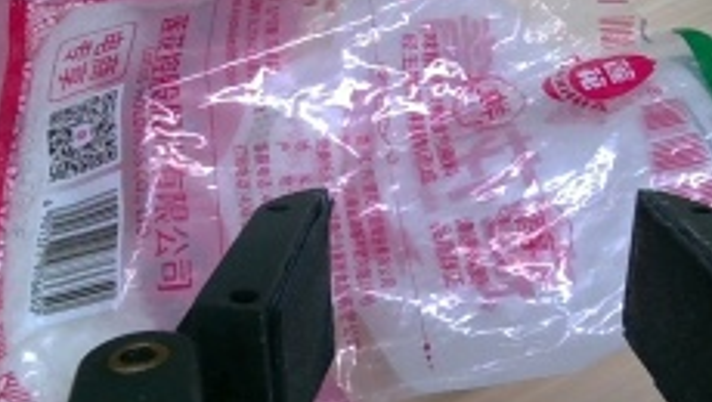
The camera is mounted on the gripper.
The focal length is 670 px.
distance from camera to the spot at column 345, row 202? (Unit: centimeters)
Approx. 17.3 centimeters

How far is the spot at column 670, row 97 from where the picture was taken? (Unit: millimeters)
Approx. 167 millimeters

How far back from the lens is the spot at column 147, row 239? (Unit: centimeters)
Approx. 16.7 centimeters

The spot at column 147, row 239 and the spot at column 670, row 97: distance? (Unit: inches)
Approx. 5.3 inches

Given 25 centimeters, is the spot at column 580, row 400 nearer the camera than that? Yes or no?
Yes

